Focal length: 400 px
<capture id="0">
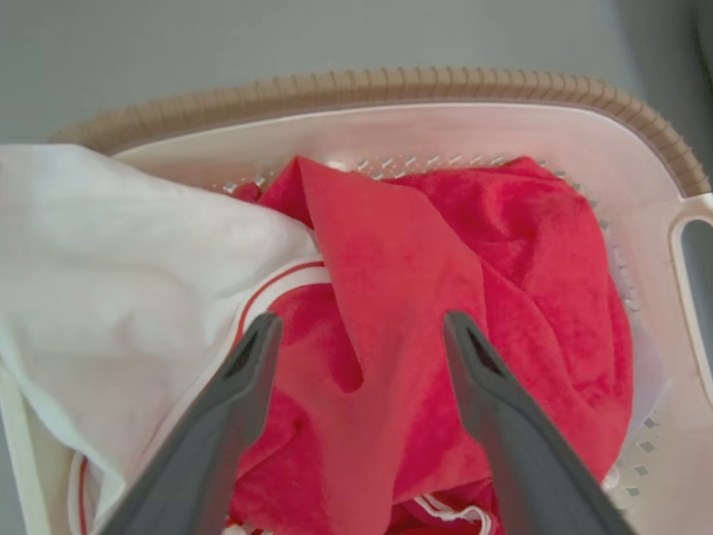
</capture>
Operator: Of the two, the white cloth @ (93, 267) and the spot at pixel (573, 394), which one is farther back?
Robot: The spot at pixel (573, 394).
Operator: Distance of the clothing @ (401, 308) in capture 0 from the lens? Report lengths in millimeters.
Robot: 148 mm.
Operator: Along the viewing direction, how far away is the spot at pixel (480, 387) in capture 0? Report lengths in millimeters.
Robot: 78 mm.
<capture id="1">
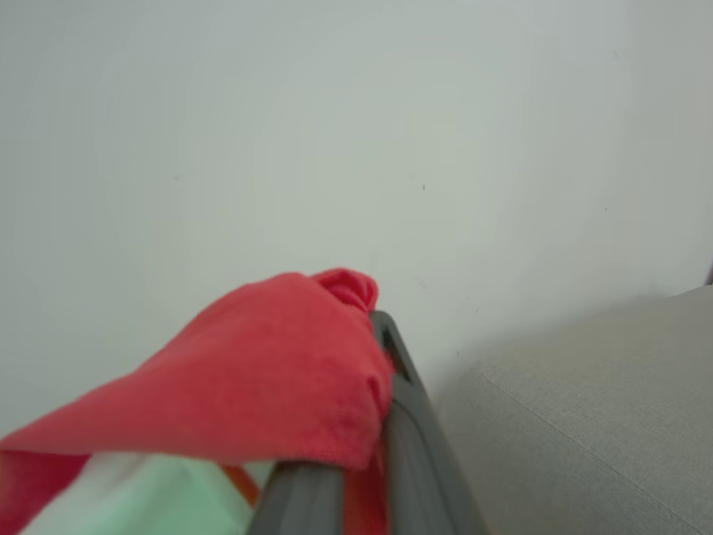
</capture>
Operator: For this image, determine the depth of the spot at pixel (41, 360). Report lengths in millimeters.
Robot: 434 mm.
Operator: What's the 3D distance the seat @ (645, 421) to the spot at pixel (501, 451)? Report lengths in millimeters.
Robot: 191 mm.
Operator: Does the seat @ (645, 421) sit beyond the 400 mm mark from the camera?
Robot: Yes.
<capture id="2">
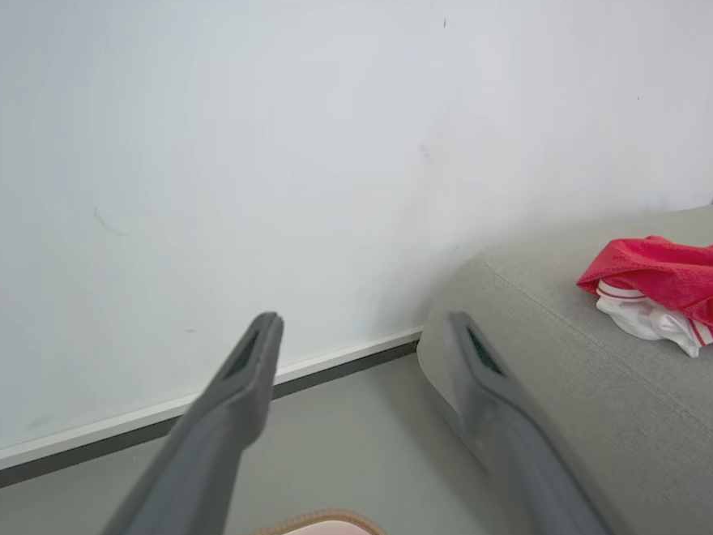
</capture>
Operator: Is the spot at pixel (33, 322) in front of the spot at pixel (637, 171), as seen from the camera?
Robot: Yes.
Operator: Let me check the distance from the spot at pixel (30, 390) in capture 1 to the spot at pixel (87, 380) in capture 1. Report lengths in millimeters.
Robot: 58 mm.
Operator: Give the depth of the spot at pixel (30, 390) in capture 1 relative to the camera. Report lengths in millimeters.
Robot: 436 mm.
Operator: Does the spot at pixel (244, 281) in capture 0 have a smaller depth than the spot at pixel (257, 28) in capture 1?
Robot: Yes.
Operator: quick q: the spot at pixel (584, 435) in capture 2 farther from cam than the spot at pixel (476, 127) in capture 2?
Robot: No.
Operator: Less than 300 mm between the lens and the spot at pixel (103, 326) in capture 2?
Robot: No.
